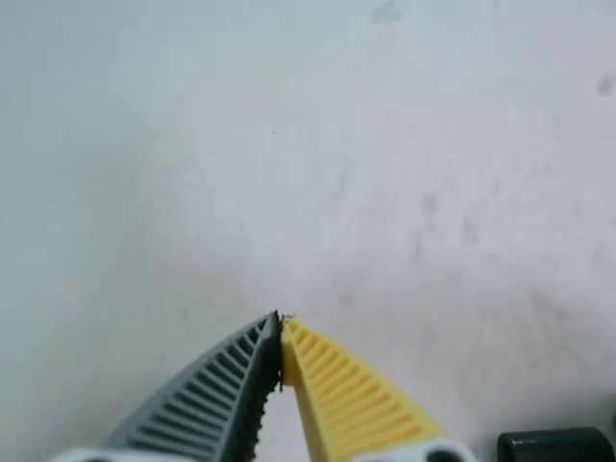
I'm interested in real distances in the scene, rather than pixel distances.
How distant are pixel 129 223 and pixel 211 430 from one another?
149 millimetres

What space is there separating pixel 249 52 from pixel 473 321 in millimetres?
186

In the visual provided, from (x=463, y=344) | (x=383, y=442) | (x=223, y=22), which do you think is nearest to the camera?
(x=383, y=442)

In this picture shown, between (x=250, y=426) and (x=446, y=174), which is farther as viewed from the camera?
(x=446, y=174)

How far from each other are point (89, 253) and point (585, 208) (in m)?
0.24

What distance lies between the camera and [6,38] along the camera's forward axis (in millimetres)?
274

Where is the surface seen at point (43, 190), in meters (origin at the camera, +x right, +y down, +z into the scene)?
(-0.136, -0.022, 0.223)

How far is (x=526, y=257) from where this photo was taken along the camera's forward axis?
200 mm

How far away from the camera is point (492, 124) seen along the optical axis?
0.23 meters

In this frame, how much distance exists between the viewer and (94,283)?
0.20 m

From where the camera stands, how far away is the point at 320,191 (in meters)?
0.22

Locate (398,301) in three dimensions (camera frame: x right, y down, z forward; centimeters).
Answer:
(4.1, 3.1, 19.7)

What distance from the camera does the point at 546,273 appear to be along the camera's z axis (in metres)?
0.20

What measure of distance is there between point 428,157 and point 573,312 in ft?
0.32

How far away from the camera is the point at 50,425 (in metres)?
0.18

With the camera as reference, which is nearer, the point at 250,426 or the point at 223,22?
the point at 250,426

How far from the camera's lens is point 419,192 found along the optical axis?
0.21 meters

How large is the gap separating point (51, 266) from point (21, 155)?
7.1cm

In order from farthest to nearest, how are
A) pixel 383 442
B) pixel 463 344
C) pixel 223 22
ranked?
pixel 223 22, pixel 463 344, pixel 383 442

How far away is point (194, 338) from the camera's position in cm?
19.2

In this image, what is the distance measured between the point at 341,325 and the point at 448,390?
51mm

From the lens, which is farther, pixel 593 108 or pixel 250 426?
pixel 593 108

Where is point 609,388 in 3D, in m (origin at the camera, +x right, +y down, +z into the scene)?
(0.122, 0.063, 0.176)
